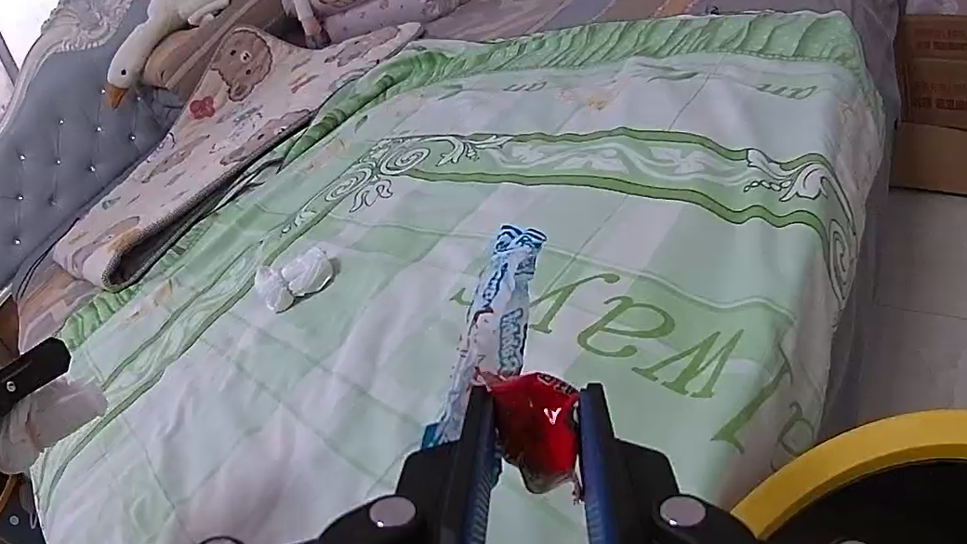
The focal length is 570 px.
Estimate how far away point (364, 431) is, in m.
0.35
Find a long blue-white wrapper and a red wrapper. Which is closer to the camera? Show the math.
Long blue-white wrapper: at (497, 305), depth ≈ 15.5 cm
Red wrapper: at (539, 435), depth ≈ 12.1 cm
Compare the depths: 12.1 < 15.5
Closer: red wrapper
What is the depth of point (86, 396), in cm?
22.6
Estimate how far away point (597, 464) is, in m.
0.09
